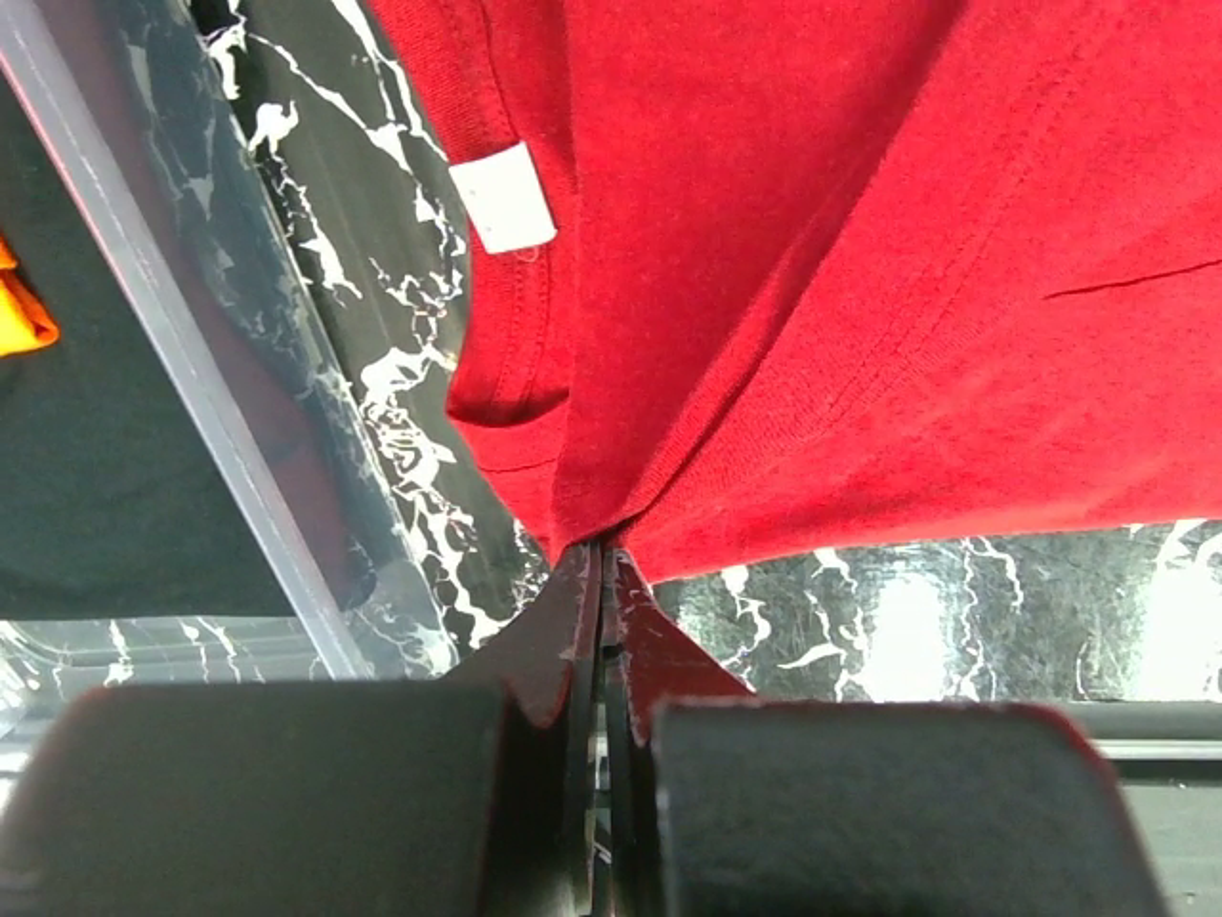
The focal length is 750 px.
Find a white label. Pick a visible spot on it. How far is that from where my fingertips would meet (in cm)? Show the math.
Where the fingertips would meet: pixel (604, 562), depth ≈ 14.9 cm
White label: pixel (499, 186), depth ≈ 19.4 cm
Ahead = object depth - fingertip depth = 19.4 - 14.9 = 4.5 cm
Right of the fingertips ≈ -2.8 cm
Down from the fingertips ≈ -9.2 cm
Total distance = √(ahead² + right² + down²) = √(4.5² + (-2.8)² + (-9.2)²) = 10.6 cm
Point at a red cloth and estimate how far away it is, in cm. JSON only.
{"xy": [875, 281], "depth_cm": 18.2}
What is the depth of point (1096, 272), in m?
0.187
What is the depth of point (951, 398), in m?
0.211
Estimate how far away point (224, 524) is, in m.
0.257
